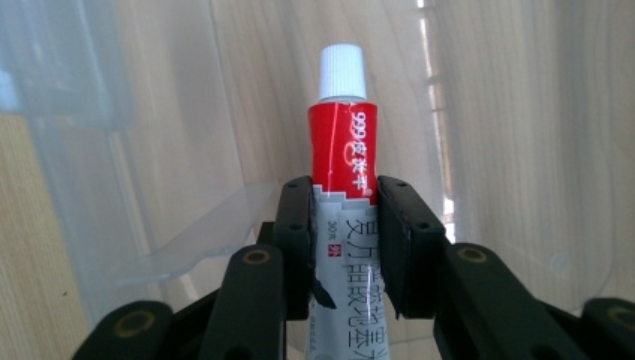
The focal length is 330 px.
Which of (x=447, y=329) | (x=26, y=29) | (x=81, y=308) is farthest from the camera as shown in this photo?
(x=81, y=308)

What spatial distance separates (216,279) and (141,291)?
0.122 ft

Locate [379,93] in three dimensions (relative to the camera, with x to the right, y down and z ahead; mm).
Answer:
(29, -39, 146)

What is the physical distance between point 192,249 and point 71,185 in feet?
0.205

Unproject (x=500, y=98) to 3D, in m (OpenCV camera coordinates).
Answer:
(0.084, -0.038, 0.147)

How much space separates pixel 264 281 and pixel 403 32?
0.411 feet

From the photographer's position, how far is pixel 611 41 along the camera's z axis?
14.4 cm

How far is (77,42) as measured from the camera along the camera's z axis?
13.9 cm

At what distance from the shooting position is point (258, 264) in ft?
0.223

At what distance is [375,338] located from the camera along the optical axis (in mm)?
92

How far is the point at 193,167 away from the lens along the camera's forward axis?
0.488ft

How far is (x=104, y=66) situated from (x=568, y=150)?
0.705 feet

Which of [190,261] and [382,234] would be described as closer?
[382,234]

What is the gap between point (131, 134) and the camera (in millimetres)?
146

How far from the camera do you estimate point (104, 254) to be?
0.505ft

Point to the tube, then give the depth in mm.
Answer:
(343, 141), 91 mm

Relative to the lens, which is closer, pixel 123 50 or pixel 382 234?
pixel 382 234

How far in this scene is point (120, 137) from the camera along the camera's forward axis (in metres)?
0.146
